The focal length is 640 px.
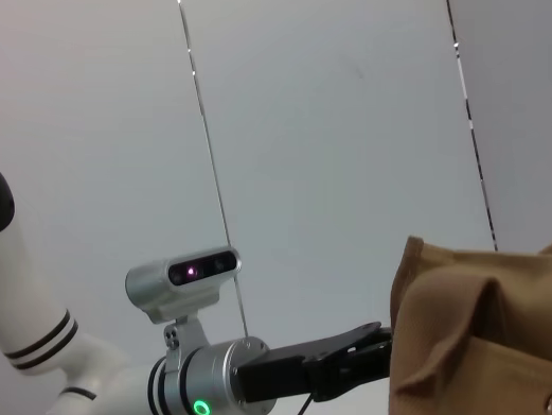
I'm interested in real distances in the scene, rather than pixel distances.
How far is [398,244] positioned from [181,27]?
1.498ft

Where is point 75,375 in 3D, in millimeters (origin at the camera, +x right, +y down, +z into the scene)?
(-179, 150, 587)

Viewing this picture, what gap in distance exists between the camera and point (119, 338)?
2.946ft

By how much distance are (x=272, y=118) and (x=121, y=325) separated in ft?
1.19

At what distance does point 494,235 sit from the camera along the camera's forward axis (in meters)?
1.02

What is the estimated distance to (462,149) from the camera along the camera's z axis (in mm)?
1008

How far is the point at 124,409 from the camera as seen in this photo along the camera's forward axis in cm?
55.4

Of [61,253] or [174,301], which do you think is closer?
[174,301]

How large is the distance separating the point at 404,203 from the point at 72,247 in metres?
0.49

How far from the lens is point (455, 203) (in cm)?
100.6

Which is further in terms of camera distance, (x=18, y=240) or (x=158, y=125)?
(x=158, y=125)

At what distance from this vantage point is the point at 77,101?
887 mm

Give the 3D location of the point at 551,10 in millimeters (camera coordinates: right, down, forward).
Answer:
(342, -245, 792)

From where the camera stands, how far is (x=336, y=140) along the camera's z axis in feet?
3.17

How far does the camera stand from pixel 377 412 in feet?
2.65

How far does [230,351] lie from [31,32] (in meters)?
0.58

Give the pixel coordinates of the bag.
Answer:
[500, 368]

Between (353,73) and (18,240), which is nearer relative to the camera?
(18,240)
